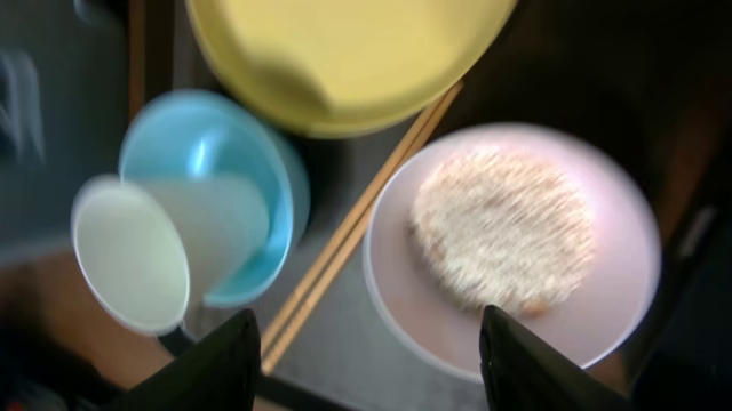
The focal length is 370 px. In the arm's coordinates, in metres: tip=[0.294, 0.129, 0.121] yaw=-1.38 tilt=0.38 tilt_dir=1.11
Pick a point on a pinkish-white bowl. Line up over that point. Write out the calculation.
Pinkish-white bowl: at (586, 325)
Spot straight below the gripper: (430, 225)
Gap right in the image: about 0.081 m
Gap up in the image: about -0.042 m
Image right, in the arm's axes = (cos(yaw), sin(yaw)) = (cos(-1.38), sin(-1.38)) = (0.190, -0.982)
Image up, in the arm's axes = (-sin(yaw), cos(yaw)) = (0.982, 0.190)
Move = gap right * image right + gap up * image up = 0.081 * (0.190, -0.982) + (-0.042) * (0.982, 0.190) = (-0.026, -0.088) m
New position = tip + move = (0.294, 0.129) + (-0.026, -0.088) = (0.268, 0.041) m
Length of the move = sqrt((-0.026)^2 + (-0.088)^2) = 0.092 m
Lined up to begin with (within 0.02 m)? 0.092 >= 0.02, so no
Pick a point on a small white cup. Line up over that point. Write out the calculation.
Small white cup: at (166, 255)
Spot straight below the gripper: (430, 225)
Gap right in the image: about -0.130 m
Gap up in the image: about -0.014 m
Image right, in the arm's axes = (cos(yaw), sin(yaw)) = (cos(-1.38), sin(-1.38)) = (0.190, -0.982)
Image up, in the arm's axes = (-sin(yaw), cos(yaw)) = (0.982, 0.190)
Move = gap right * image right + gap up * image up = -0.130 * (0.190, -0.982) + (-0.014) * (0.982, 0.190) = (-0.038, 0.125) m
New position = tip + move = (0.294, 0.129) + (-0.038, 0.125) = (0.256, 0.254) m
Length of the move = sqrt((-0.038)^2 + 0.125^2) = 0.131 m
Lined up to begin with (within 0.02 m)? 0.131 >= 0.02, so no
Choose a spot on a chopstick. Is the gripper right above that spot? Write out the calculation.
Chopstick: at (351, 228)
Spot straight below the gripper: (430, 225)
Gap right in the image: about -0.050 m
Gap up in the image: about -0.009 m
Image right, in the arm's axes = (cos(yaw), sin(yaw)) = (cos(-1.38), sin(-1.38)) = (0.190, -0.982)
Image up, in the arm's axes = (-sin(yaw), cos(yaw)) = (0.982, 0.190)
Move = gap right * image right + gap up * image up = -0.050 * (0.190, -0.982) + (-0.009) * (0.982, 0.190) = (-0.018, 0.047) m
New position = tip + move = (0.294, 0.129) + (-0.018, 0.047) = (0.276, 0.176) m
Length of the move = sqrt((-0.018)^2 + 0.047^2) = 0.050 m
Lined up (within 0.02 m)? 0.050 >= 0.02, so no
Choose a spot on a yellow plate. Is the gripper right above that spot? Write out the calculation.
Yellow plate: at (336, 64)
Spot straight below the gripper: (430, 225)
Gap right in the image: about -0.056 m
Gap up in the image: about 0.088 m
Image right, in the arm's axes = (cos(yaw), sin(yaw)) = (cos(-1.38), sin(-1.38)) = (0.190, -0.982)
Image up, in the arm's axes = (-sin(yaw), cos(yaw)) = (0.982, 0.190)
Move = gap right * image right + gap up * image up = -0.056 * (0.190, -0.982) + 0.088 * (0.982, 0.190) = (0.076, 0.072) m
New position = tip + move = (0.294, 0.129) + (0.076, 0.072) = (0.370, 0.201) m
Length of the move = sqrt(0.076^2 + 0.072^2) = 0.105 m
Lined up (within 0.02 m)? 0.105 >= 0.02, so no
